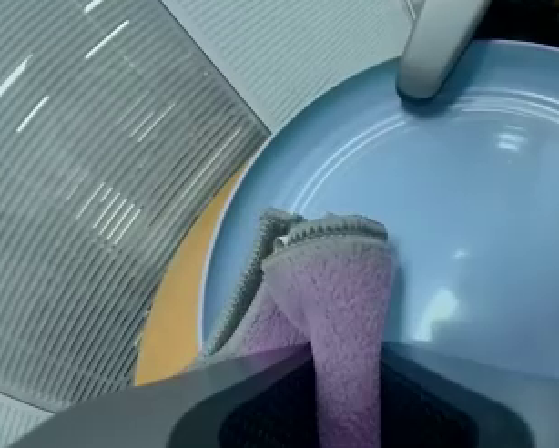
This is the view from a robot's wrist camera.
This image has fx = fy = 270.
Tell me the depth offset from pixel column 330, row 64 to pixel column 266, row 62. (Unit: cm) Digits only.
-12.8
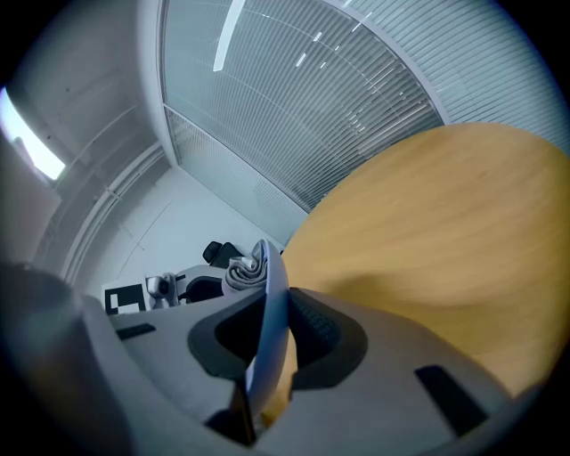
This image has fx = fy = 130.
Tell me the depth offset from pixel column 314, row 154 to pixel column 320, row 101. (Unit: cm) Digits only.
-25.6
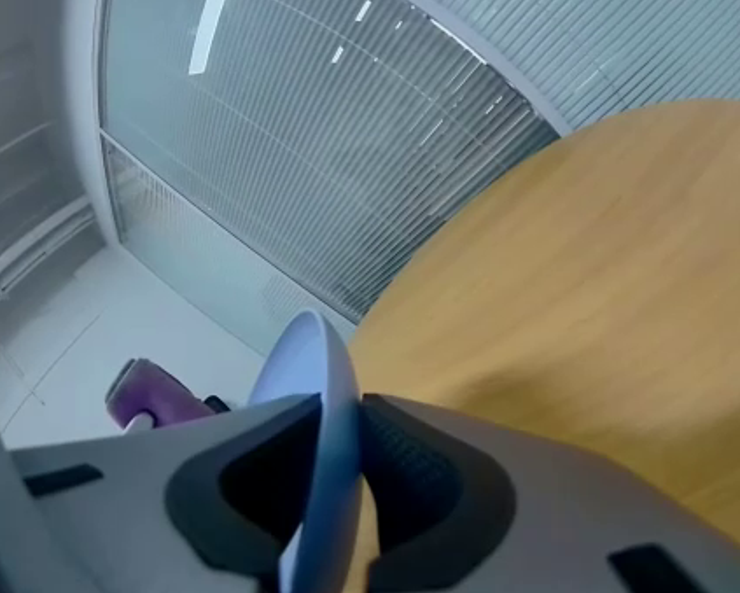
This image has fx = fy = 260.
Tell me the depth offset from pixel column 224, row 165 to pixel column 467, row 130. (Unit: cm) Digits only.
-27.7
